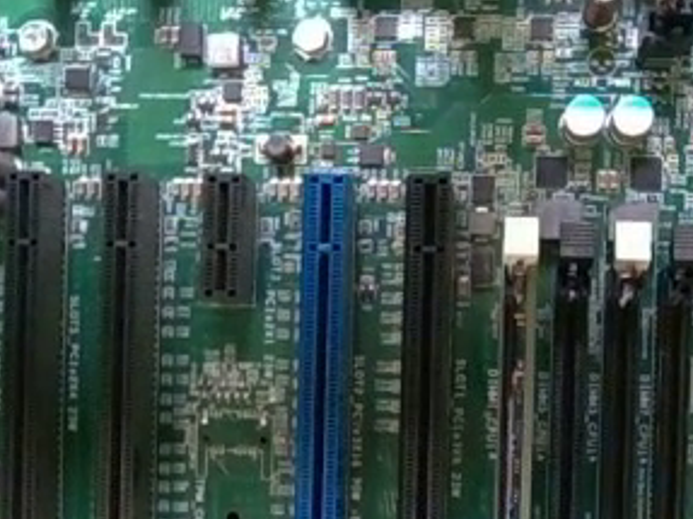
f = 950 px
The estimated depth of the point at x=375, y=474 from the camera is 19.2 cm.
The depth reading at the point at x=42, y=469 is 19.8 cm.
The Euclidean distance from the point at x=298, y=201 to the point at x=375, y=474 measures 5.9 cm.
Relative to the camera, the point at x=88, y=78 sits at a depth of 21.2 cm.
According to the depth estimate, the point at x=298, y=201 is 20.2 cm from the camera.
